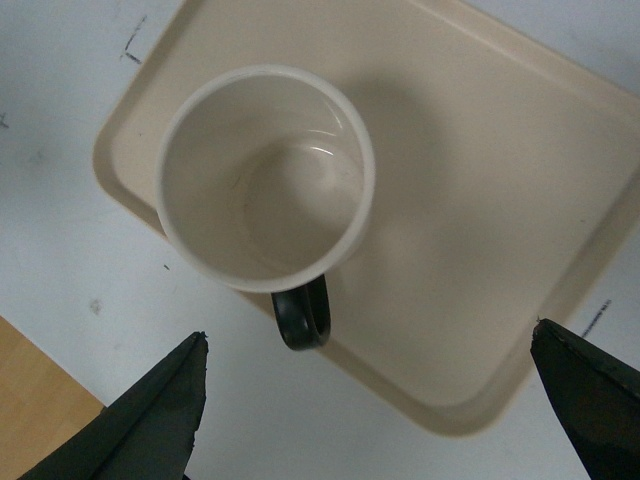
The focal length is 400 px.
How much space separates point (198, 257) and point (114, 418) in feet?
0.343

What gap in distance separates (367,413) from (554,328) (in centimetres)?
17.3

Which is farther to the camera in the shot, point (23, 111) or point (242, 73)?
point (23, 111)

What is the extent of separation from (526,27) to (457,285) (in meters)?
0.164

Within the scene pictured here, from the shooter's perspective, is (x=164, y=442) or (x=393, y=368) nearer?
(x=164, y=442)

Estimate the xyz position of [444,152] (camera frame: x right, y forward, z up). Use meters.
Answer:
(0.075, 0.241, 0.056)

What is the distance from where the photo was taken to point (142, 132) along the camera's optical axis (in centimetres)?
27.1

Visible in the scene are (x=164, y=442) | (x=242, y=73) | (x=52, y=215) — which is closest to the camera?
(x=164, y=442)

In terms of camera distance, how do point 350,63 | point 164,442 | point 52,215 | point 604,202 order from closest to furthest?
point 164,442 < point 604,202 < point 350,63 < point 52,215

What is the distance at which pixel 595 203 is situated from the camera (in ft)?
0.743

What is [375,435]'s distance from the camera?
23.9 cm

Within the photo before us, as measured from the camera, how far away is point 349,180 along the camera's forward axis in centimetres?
24.7

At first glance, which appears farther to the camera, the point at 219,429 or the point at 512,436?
the point at 219,429

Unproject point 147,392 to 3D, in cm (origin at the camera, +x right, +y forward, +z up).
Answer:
(-3.3, 7.6, -2.8)

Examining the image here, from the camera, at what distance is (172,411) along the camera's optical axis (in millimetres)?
81

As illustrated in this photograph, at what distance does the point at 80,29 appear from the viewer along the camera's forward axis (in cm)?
28.7

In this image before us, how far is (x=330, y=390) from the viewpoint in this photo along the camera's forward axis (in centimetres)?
24.5

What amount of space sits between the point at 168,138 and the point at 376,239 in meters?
0.130

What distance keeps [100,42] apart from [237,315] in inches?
8.62

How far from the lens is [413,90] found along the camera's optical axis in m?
0.247

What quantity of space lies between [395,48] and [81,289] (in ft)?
0.872

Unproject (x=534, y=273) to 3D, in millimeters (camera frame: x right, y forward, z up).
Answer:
(124, 229, -17)

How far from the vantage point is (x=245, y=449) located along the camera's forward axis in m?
0.253
